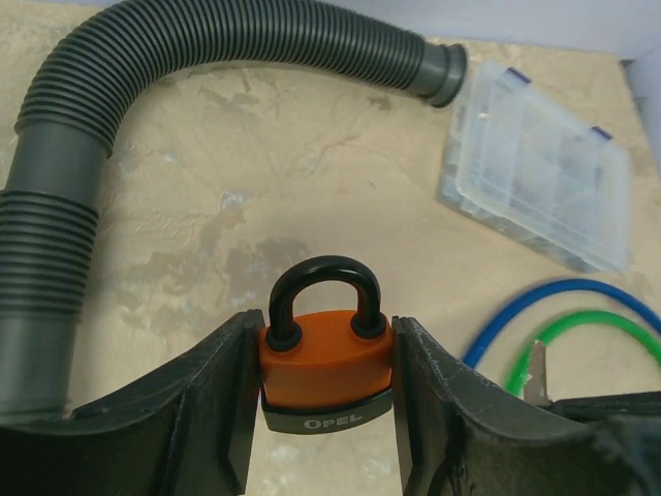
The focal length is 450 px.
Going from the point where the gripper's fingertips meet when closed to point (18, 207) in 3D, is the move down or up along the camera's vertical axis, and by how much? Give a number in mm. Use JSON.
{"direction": "up", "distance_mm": 45}

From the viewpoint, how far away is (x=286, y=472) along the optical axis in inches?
11.16

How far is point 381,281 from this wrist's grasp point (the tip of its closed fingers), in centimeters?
19.9

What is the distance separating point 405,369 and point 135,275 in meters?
0.21

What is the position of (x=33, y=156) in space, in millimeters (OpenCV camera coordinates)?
(-147, -45, 226)

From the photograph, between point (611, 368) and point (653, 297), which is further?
point (653, 297)

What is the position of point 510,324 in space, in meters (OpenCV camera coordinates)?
(0.160, 0.068, 0.389)

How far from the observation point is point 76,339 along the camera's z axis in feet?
0.83

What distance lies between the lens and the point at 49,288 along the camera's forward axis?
221 millimetres

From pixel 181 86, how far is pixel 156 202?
0.09 m

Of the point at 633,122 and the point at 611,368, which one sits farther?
the point at 633,122

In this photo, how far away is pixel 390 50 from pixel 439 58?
4.5 centimetres

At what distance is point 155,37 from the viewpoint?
27.0 cm

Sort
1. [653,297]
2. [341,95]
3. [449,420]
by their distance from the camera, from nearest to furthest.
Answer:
[449,420]
[341,95]
[653,297]

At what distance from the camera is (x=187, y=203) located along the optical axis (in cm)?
29.6

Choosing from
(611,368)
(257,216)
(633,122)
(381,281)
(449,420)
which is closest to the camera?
(449,420)

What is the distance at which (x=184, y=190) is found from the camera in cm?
29.7

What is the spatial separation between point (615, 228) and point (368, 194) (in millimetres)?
251

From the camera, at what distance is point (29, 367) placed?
0.678 ft

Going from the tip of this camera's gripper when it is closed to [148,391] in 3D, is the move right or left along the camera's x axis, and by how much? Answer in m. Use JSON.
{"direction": "left", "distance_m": 0.033}

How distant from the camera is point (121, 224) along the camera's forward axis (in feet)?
0.91

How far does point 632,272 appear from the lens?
48.2 centimetres

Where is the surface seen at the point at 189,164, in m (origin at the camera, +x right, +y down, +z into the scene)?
(-0.094, -0.055, 0.302)

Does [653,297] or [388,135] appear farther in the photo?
[653,297]

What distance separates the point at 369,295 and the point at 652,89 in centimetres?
67.8

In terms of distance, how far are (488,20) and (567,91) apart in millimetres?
147

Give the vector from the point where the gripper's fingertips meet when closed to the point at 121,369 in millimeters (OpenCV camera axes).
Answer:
(-119, 44, 111)
